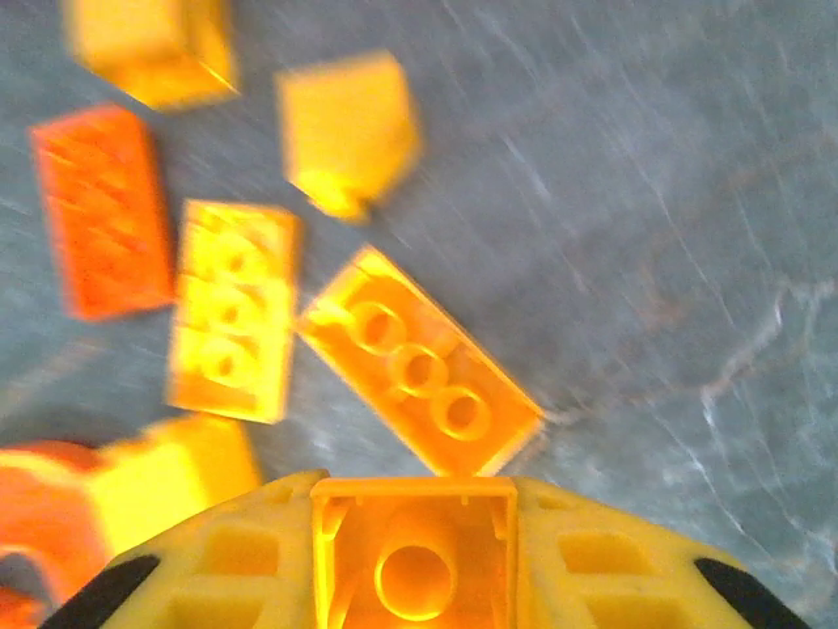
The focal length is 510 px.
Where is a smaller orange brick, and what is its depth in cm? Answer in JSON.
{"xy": [94, 160], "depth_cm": 16.7}
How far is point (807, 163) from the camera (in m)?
0.143
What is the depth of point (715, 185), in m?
0.147
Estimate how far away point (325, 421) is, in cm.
16.4
